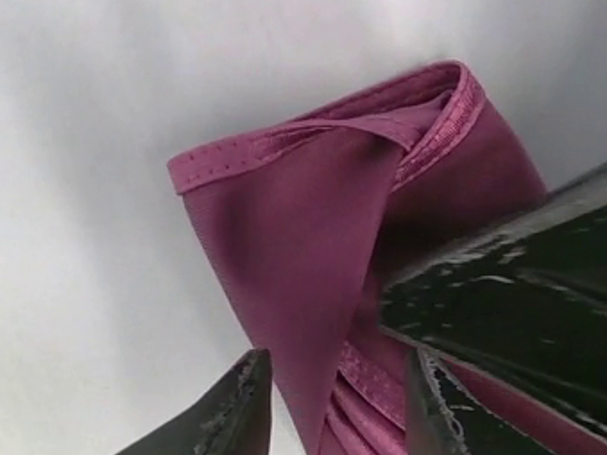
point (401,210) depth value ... 161 millimetres
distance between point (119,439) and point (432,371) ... 96 millimetres
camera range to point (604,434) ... 120 millimetres
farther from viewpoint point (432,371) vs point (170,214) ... point (170,214)
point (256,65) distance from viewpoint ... 170 millimetres
